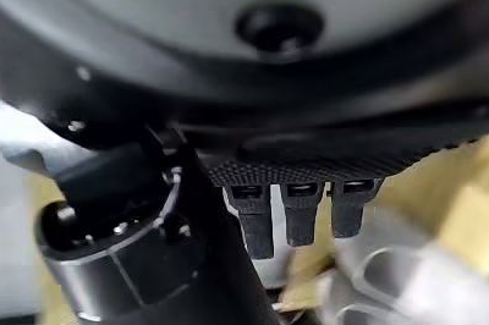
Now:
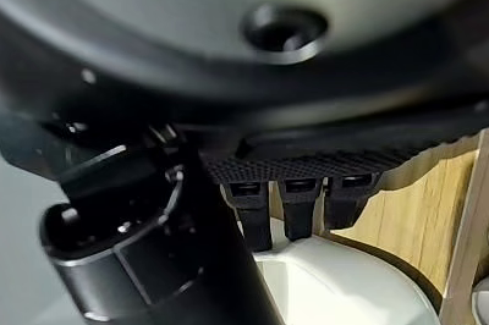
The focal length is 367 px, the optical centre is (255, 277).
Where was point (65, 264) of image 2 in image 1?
on the gripper
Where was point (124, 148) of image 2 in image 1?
on the gripper
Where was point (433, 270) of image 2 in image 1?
hidden
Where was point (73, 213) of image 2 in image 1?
on the gripper
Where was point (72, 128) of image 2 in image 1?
on the gripper
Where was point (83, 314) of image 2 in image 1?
on the gripper
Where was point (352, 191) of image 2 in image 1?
on the gripper
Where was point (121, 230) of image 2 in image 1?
on the gripper
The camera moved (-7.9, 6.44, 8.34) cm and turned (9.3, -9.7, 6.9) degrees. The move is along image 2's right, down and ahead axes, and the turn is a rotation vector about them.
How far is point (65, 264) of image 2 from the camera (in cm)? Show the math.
Same point in image 1: it moves with the camera, so can't triangulate
Estimated depth ≈ 5.4 cm
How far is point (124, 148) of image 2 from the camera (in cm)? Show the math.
Same point in image 1: it moves with the camera, so can't triangulate
Estimated depth ≈ 5.5 cm
